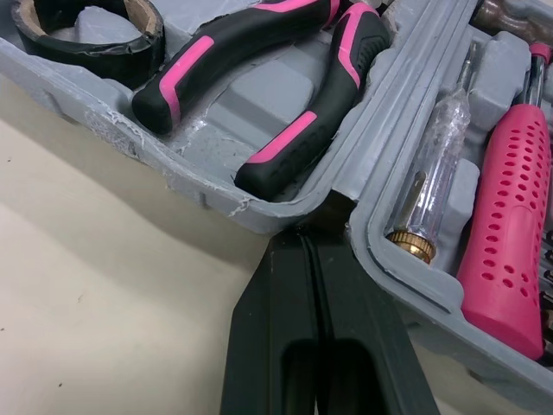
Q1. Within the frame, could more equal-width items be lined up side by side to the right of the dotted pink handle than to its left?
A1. no

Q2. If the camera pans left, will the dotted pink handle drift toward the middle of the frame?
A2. no

